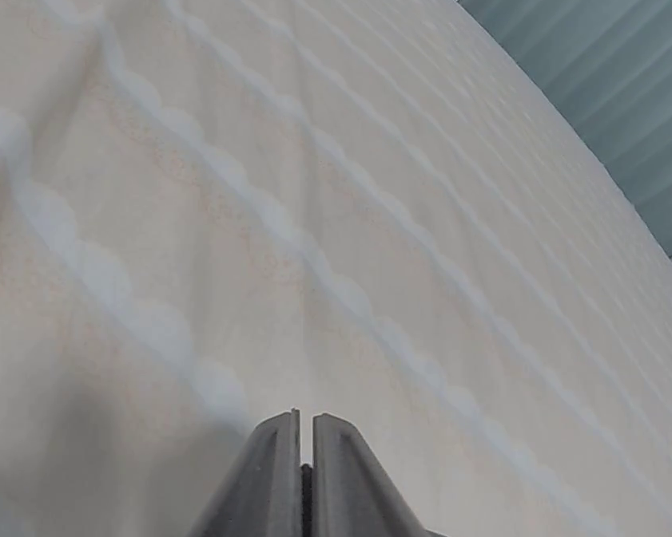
Q: How far is it from the point at <271, 124> over to the point at <664, 74> in cm? Answer in JSON.
A: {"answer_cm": 146.1}
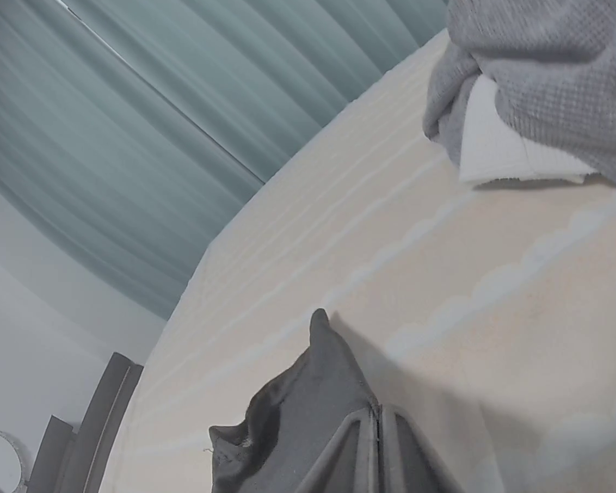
Q: How far is it from the point at <232, 18> over to the point at <377, 120> in cm? Answer in JSON.
A: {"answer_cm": 103.4}
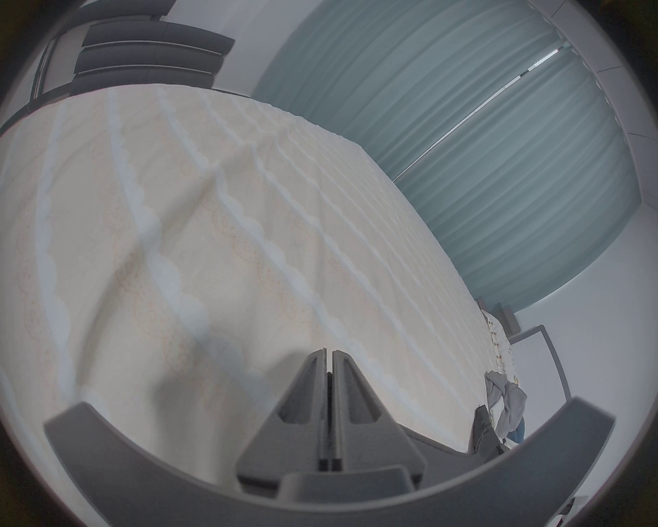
Q: How far is it from the point at <229, 265> over to the point at <359, 231> in cm? Answer in JSON.
A: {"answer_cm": 20.3}
